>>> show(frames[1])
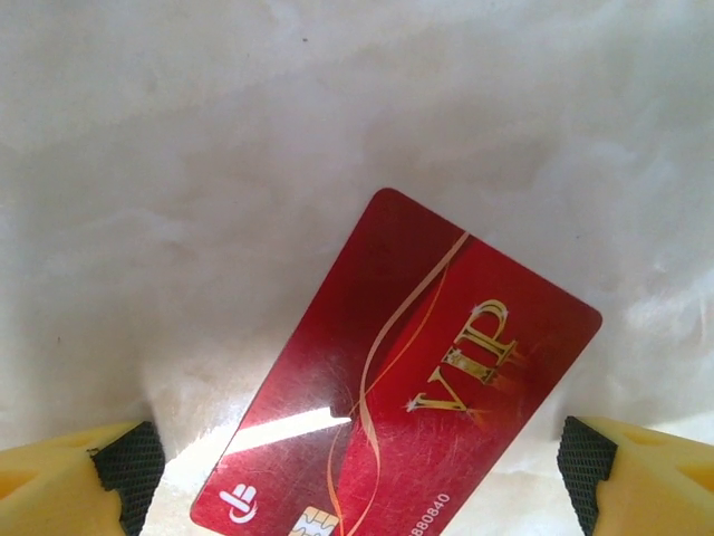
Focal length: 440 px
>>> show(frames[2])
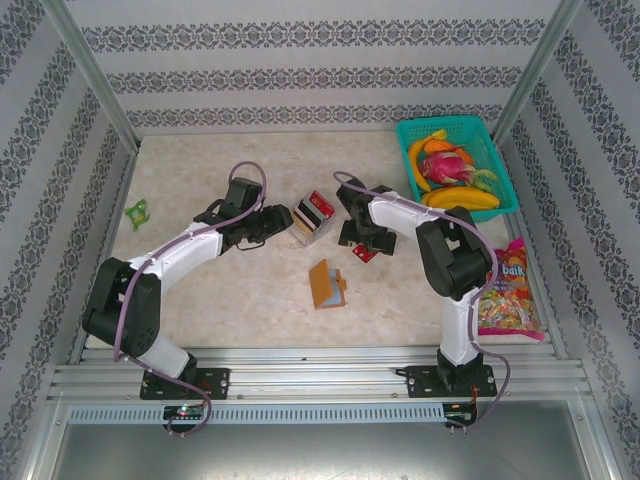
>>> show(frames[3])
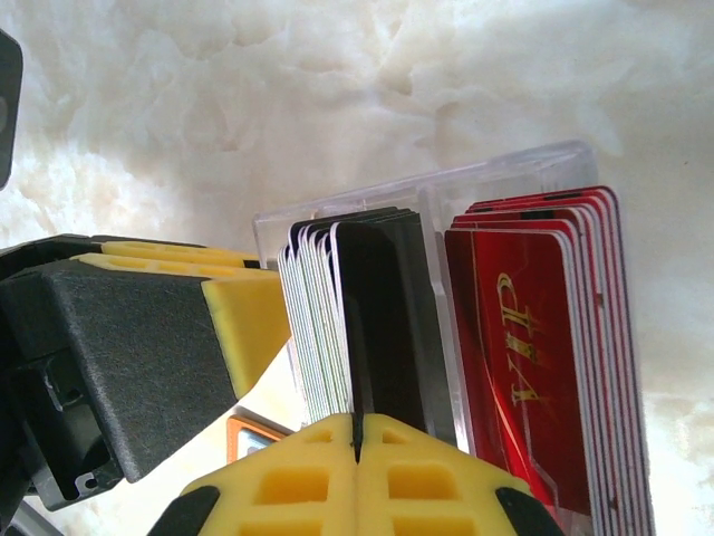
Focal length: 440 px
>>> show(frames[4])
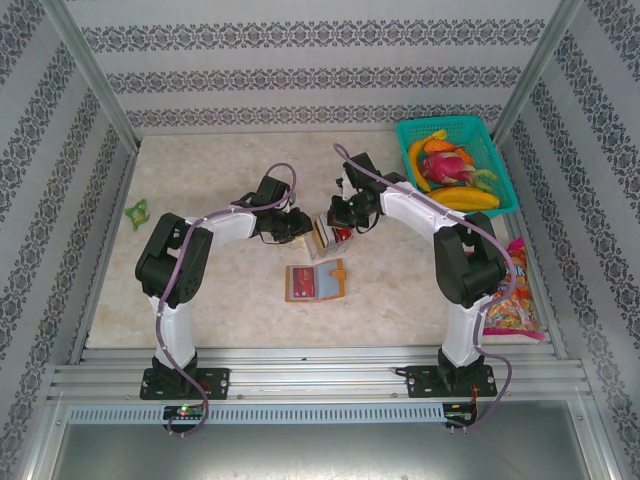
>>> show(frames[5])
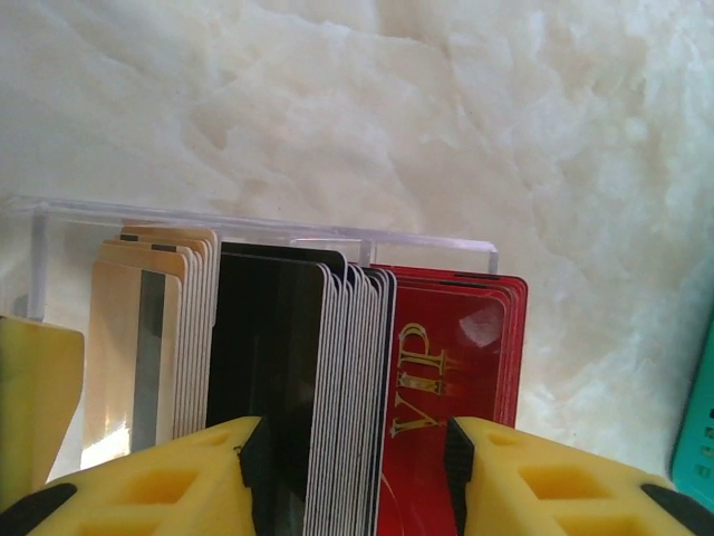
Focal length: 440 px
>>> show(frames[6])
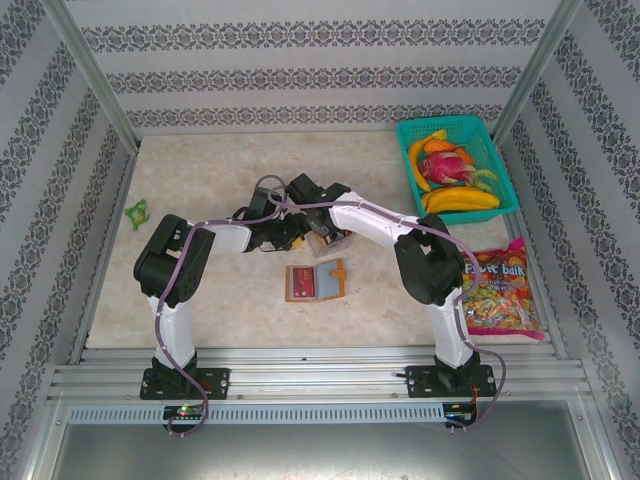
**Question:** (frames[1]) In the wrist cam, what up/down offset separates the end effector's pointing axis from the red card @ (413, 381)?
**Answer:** up: 0.5 in

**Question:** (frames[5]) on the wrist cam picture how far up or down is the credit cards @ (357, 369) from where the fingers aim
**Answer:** up: 0.6 in

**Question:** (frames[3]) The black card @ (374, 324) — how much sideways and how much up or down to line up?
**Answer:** right: 0.1 in; up: 0.7 in

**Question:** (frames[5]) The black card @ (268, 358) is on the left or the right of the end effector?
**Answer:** left

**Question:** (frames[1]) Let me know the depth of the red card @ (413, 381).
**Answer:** 3.6 in

